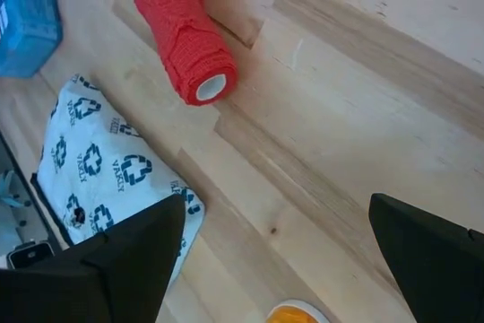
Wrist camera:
### Calculate the tool-frame translation, excluding approach, that aligns the gripper with the red roll at (192, 54). Answer in centimeters.
4.5 centimetres left; 5.5 centimetres up

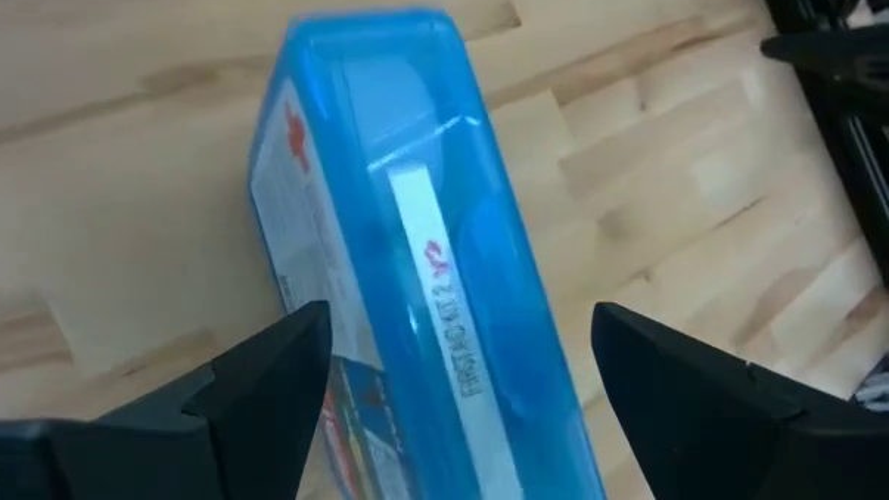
### Calculate the tool-frame translation, excluding approach, that aligns the gripper with the packet at (432, 250). Answer in centimeters.
0.8 centimetres left; 1.9 centimetres up

